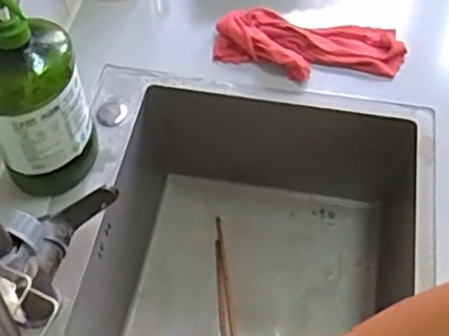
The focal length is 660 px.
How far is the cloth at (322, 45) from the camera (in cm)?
91.5
